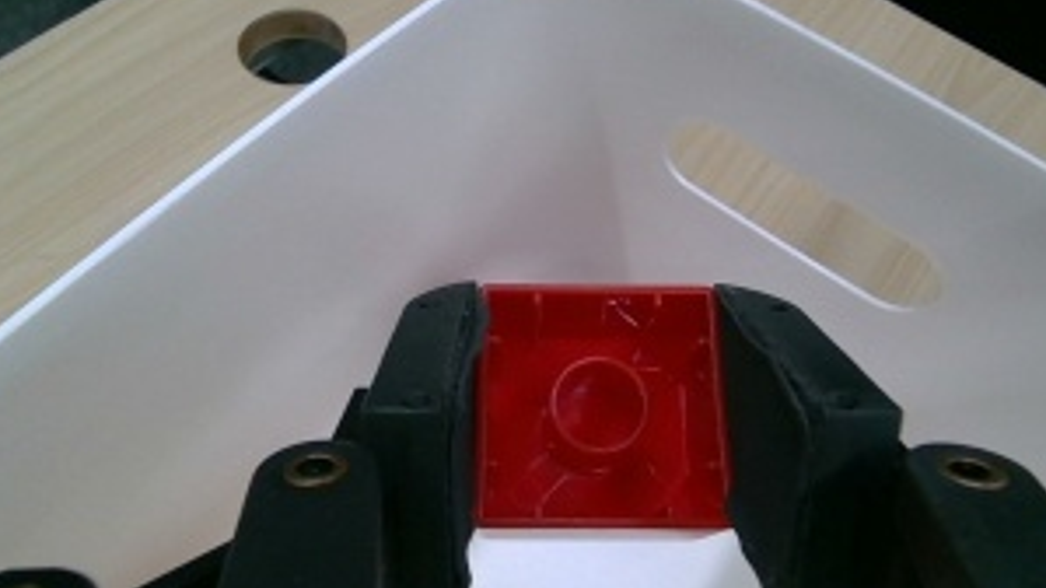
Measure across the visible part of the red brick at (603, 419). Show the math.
Physical size ≈ 3.0 cm
Endpoints: (603, 288), (603, 526)
Apparent size = 526 − 288 = 238 px
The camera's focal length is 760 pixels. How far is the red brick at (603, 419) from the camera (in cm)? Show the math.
Distance = focal length × physical size ÷ apparent size = 760 × 3.0 ÷ 238 = 9.6 cm
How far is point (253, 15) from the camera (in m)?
0.363
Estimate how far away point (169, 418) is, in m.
0.169
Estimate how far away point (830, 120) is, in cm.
18.3
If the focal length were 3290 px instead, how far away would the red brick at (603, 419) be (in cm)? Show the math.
Distance = focal length × physical size ÷ apparent size = 3290 × 3.0 ÷ 238 = 41.5 cm
